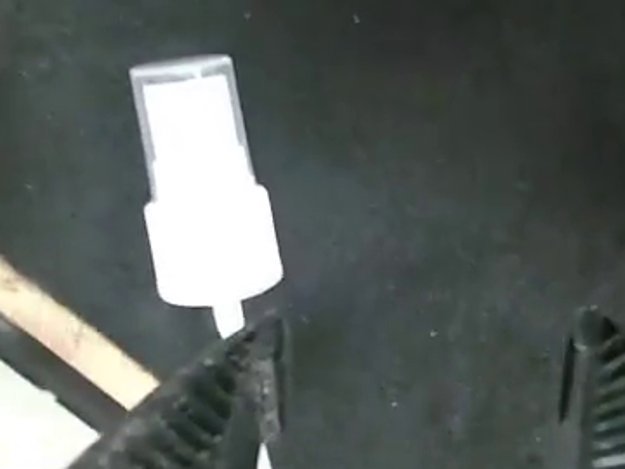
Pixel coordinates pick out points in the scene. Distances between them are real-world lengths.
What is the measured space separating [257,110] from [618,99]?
7.3 cm

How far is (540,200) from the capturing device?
163 mm

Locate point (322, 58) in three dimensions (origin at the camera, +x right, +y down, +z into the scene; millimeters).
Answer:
(2, -33, 150)

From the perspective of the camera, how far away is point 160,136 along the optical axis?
0.464 feet

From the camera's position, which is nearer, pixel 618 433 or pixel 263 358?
pixel 618 433

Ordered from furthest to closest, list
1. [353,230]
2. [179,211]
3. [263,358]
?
[353,230] > [179,211] > [263,358]

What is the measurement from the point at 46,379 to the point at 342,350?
2.39 inches

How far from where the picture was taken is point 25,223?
156mm

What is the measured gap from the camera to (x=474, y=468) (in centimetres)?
18.5

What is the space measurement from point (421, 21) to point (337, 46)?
17 millimetres

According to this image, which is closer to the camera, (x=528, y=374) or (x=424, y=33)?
(x=424, y=33)

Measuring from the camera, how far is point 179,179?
140mm

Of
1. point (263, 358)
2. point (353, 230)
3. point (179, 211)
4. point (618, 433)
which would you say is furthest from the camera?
point (353, 230)

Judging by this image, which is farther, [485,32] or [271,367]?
[485,32]

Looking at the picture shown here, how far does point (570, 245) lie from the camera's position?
16.8cm

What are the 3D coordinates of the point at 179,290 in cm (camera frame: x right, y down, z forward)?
(-2.4, 1.0, 14.2)

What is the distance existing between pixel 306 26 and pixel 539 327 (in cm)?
8.3

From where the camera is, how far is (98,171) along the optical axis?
154 millimetres

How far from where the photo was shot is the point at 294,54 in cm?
14.9

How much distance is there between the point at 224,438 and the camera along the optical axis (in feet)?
0.340

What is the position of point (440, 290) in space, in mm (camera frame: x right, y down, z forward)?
(28, 12, 168)

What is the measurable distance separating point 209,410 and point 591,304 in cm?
10.1
